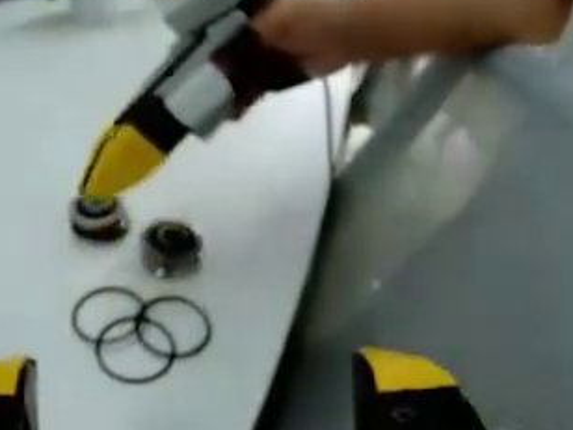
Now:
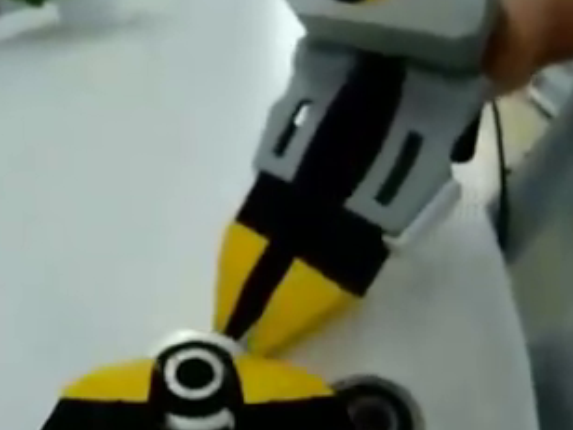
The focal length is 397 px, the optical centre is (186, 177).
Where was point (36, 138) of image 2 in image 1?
[41, 101]
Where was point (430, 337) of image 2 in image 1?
[240, 224]
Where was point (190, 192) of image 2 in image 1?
hidden
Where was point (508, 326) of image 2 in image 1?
[304, 233]
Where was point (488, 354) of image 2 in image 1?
[278, 241]
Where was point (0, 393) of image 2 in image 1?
[4, 219]
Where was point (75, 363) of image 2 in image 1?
[45, 208]
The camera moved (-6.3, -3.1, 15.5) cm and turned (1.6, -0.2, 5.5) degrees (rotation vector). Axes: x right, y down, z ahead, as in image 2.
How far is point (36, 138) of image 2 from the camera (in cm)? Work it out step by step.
In image 1: (41, 101)
Lens distortion: too large to triangulate
Depth ≈ 31.8 cm
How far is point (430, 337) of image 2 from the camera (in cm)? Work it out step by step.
In image 1: (240, 224)
Lens distortion: too large to triangulate
Depth ≈ 14.1 cm
